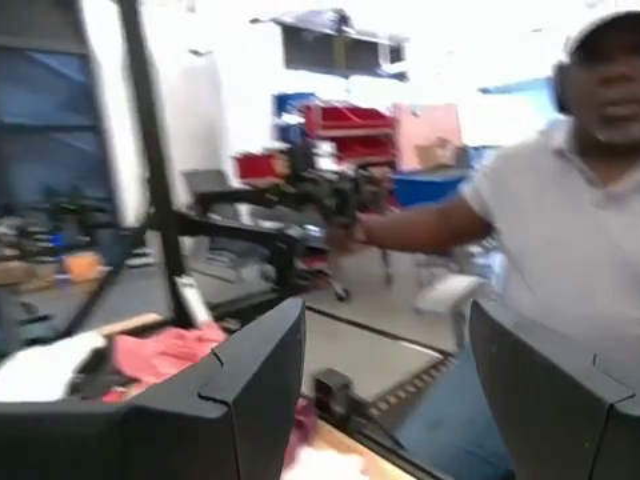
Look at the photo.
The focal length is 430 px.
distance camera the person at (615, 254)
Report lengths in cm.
The picture puts the person at (615, 254) at a depth of 63 centimeters.

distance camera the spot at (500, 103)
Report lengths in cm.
The picture puts the spot at (500, 103) at a depth of 420 centimeters.

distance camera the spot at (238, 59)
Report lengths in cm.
The picture puts the spot at (238, 59) at a depth of 426 centimeters.

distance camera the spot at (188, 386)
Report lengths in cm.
The picture puts the spot at (188, 386) at a depth of 6 centimeters.

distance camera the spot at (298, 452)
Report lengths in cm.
The picture puts the spot at (298, 452) at a depth of 40 centimeters.

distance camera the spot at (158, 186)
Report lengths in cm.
The picture puts the spot at (158, 186) at a depth of 79 centimeters.

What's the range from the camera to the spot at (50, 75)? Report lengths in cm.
The spot at (50, 75) appears at a camera distance of 390 centimeters.

